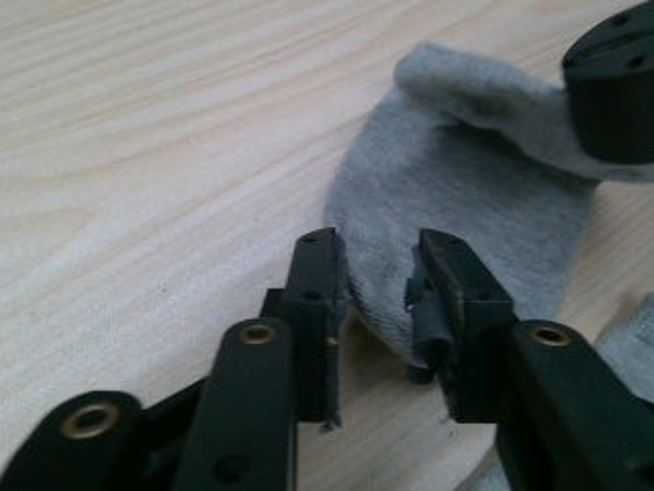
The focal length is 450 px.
I need to know: is the spot at pixel <528, 416> nearer the camera than the grey sock at <460, 193> is?
Yep
Measure the spot at pixel <554, 115> to the grey sock at <460, 193>, straight line.
I'd say 33mm.
Give the depth of the spot at pixel <187, 309> relative to the camera.
Approximately 120mm.
How far from the spot at pixel <146, 82> is the spot at pixel <624, 144>?
Just about 144mm.
What distance separates the spot at pixel <215, 277> from the camera?
Close to 125mm.
